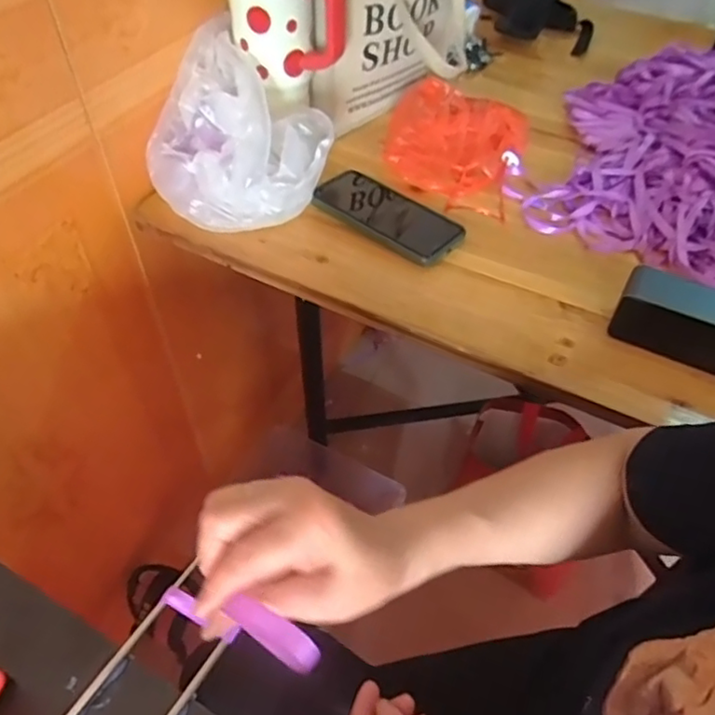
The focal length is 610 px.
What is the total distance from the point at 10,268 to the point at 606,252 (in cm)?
58.9

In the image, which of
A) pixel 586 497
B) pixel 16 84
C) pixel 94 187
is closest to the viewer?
pixel 586 497

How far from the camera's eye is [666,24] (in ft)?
3.43

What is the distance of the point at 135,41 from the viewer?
2.067 feet

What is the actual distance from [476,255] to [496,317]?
0.296 feet

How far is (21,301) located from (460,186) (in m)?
0.48

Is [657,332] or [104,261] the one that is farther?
[104,261]

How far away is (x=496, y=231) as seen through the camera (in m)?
0.66

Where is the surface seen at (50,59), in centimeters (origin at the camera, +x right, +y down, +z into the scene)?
(-26.6, -25.8, 55.3)

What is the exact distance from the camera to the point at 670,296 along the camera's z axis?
1.712ft

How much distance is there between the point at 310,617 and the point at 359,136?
0.64 meters

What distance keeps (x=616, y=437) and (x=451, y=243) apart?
0.30m

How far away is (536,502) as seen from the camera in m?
0.39

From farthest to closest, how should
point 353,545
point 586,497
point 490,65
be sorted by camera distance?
point 490,65
point 586,497
point 353,545

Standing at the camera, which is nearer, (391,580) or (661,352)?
(391,580)

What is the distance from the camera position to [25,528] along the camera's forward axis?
29.57 inches

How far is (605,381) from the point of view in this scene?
53.6cm

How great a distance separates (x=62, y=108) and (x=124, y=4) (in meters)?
0.12

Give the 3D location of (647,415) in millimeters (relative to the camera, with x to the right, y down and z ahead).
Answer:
(244, 49, 506)

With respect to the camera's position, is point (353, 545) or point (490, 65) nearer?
point (353, 545)

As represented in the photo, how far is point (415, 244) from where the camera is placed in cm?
94.6

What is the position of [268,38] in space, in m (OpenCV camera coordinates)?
(-0.092, -0.331, 0.658)

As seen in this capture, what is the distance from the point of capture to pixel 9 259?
58.1cm
